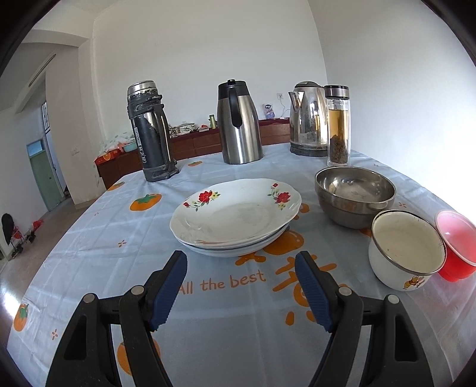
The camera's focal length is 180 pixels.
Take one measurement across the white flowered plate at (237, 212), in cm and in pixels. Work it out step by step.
Physical span ~ 17.2 cm
Edge pixels: (170, 226), (301, 200)
Apparent span = sqrt((301 - 170)**2 + (226 - 200)**2) = 134 px
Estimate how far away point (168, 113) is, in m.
2.257
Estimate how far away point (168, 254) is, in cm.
24.2
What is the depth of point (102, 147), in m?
2.157
